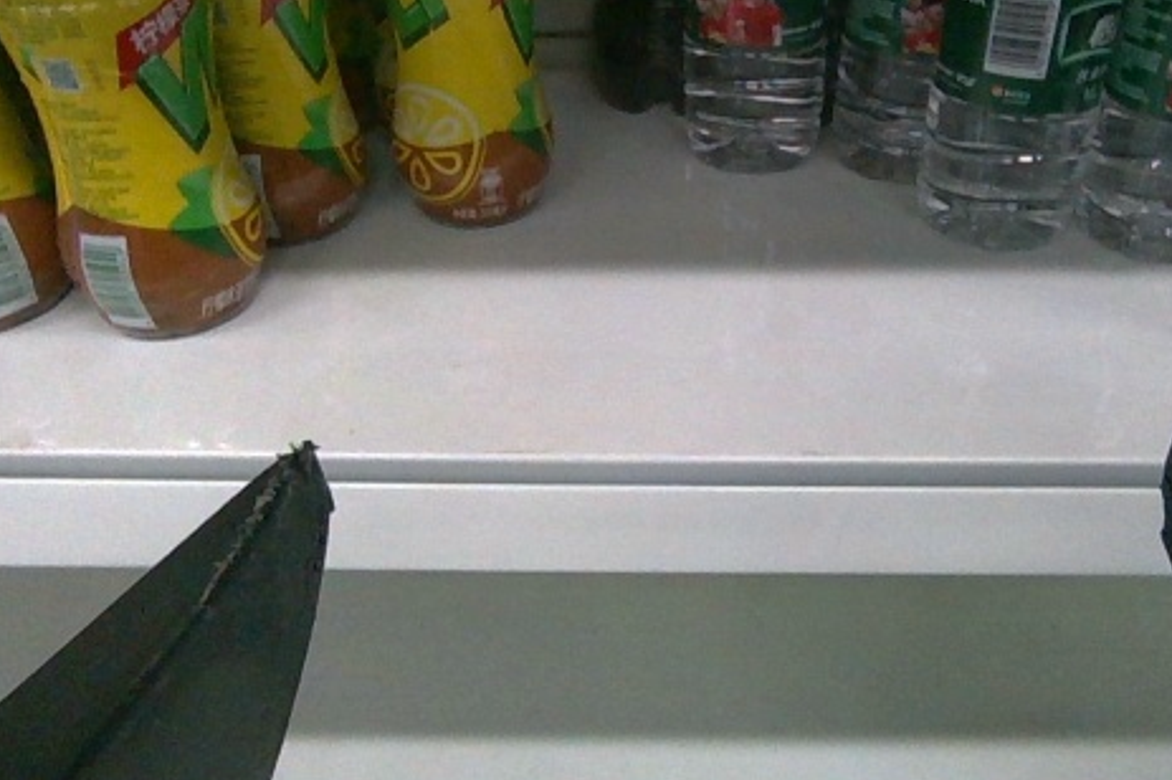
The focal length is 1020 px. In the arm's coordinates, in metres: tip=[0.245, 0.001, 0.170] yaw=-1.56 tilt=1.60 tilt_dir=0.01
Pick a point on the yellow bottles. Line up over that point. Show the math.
Yellow bottles: at (120, 11)
Spot straight below the gripper: below the image
Gap right in the image ~ -0.162 m
Gap up in the image ~ 0.220 m
Image right, in the arm's axes = (cos(yaw), sin(yaw)) = (cos(-1.56), sin(-1.56)) = (0.011, -1.000)
Image up, in the arm's axes = (-sin(yaw), cos(yaw)) = (1.000, 0.011)
Move = gap right * image right + gap up * image up = -0.162 * (0.011, -1.000) + 0.220 * (1.000, 0.011) = (0.218, 0.164) m
New position = tip + move = (0.245, 0.001) + (0.218, 0.164) = (0.463, 0.165) m
Distance to move = sqrt(0.218**2 + 0.164**2) = 0.273 m
Already lined up (within 0.02 m)? 0.273 >= 0.02, so no
